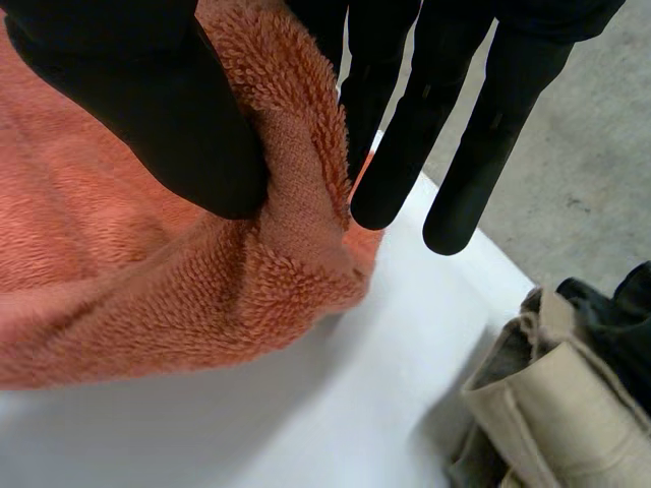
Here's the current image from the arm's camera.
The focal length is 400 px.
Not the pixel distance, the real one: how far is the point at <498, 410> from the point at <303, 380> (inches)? Close to 3.6in.
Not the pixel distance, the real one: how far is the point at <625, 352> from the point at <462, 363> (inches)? Close to 5.4in.
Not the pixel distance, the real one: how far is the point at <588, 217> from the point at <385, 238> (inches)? Close to 13.2in.
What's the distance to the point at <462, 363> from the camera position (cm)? The depth is 29.9cm.
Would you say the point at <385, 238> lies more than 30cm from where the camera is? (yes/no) yes
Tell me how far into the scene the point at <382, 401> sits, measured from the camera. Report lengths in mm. Around 225mm.
